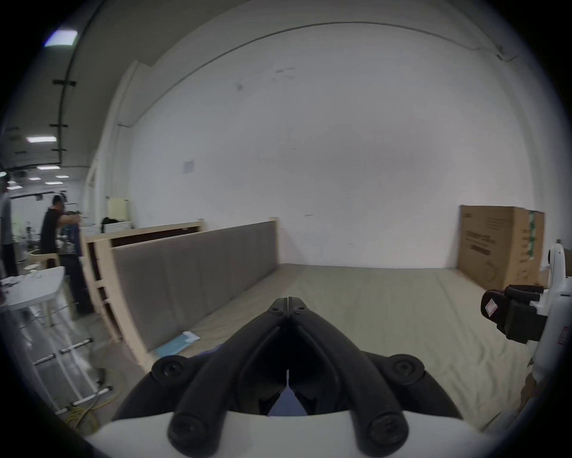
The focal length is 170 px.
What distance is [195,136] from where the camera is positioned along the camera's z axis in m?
1.624

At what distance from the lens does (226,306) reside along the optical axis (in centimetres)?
70.8

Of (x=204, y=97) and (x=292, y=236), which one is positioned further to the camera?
(x=204, y=97)

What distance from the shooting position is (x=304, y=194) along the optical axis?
1281 millimetres

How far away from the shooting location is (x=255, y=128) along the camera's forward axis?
1362mm

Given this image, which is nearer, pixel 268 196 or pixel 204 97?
pixel 268 196

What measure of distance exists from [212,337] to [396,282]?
980 millimetres

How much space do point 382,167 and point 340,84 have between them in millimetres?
821

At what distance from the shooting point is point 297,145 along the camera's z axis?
1252 mm

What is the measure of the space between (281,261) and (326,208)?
574 mm

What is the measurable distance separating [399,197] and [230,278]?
1.209 meters

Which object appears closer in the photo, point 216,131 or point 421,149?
point 421,149

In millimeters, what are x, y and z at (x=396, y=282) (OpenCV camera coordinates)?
(660, 315, 845)

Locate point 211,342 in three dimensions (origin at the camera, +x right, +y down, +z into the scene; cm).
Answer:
(-25.7, 38.5, 46.0)

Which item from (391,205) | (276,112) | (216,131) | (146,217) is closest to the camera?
(391,205)

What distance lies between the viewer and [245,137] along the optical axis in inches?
55.27

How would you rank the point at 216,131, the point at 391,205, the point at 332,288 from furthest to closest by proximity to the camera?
1. the point at 216,131
2. the point at 391,205
3. the point at 332,288

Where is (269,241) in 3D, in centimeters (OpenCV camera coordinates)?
(-12.2, 8.0, 120.1)

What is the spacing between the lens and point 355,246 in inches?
46.77

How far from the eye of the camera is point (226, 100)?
4.752 feet

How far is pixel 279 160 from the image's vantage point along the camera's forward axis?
131.8cm

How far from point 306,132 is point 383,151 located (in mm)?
612

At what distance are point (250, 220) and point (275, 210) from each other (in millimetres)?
250
